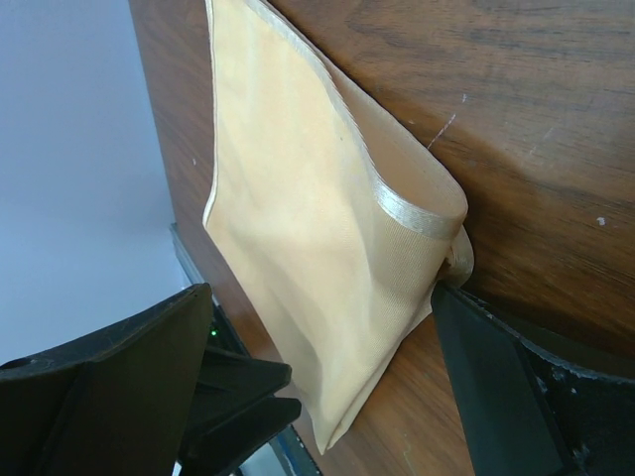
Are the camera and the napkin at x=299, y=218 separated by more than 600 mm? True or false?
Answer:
false
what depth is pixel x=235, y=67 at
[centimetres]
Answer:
I'd estimate 25.9 cm.
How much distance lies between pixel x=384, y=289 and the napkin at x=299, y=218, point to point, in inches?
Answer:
3.9 in
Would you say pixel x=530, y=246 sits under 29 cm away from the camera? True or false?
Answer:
true
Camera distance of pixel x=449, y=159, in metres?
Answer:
Somewhere near 0.131 m.
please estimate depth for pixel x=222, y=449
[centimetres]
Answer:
Close to 27.4 cm.
